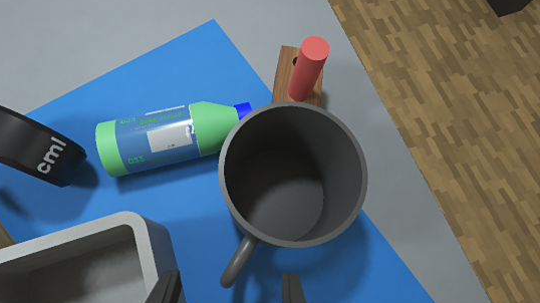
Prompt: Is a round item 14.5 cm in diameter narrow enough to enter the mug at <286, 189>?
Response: no

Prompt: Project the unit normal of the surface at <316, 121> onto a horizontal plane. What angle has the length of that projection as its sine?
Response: 88 deg

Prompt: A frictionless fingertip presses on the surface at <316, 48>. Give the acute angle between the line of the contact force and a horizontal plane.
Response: 90 deg

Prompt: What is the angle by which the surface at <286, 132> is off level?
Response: 88 deg

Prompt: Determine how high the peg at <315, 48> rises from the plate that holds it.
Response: 6.0 cm

